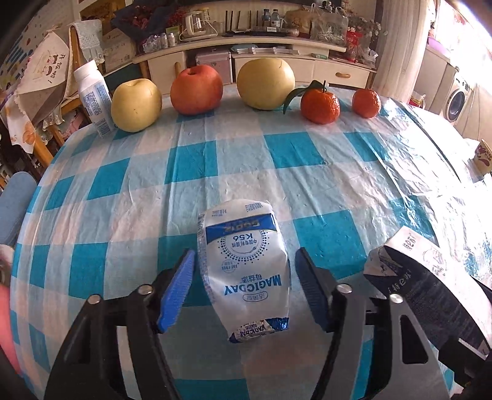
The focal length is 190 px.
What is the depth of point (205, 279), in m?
0.105
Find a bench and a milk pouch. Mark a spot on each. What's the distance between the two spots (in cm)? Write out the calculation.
Bench: at (307, 172), depth ≈ 18.0 cm
Milk pouch: at (246, 265), depth ≈ 10.7 cm
Offset across the image ≈ 9.0 cm
Depth offset = 18.0 − 10.7 = 7.3 cm
Straight-line distance = √(offset across the image² + depth offset²) = √(9.0² + 7.3²) = 11.6 cm
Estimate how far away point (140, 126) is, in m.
0.219
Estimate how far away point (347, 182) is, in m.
0.172
